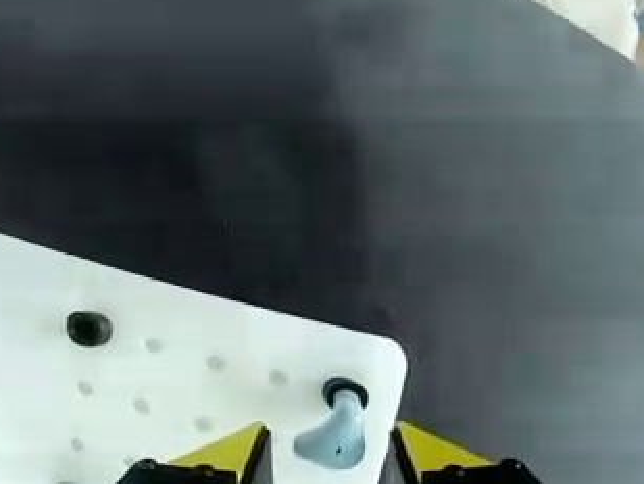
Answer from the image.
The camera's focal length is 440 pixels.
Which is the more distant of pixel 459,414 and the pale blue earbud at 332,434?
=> pixel 459,414
